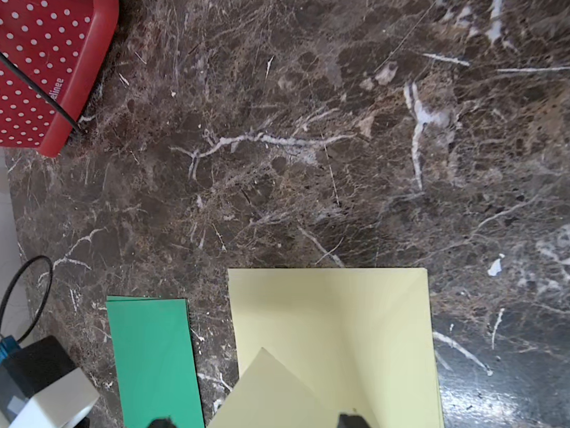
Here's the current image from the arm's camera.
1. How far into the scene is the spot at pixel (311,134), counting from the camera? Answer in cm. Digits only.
30.8
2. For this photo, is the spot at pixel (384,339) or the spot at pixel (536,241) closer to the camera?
spot at pixel (536,241)
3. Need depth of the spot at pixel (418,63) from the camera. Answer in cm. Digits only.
26.0
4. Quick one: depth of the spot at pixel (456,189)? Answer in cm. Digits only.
25.0
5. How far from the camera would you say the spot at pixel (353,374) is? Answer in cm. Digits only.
29.7
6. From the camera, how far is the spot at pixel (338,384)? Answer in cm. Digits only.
30.6
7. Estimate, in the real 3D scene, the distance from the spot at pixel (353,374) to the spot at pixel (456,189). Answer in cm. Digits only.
16.2
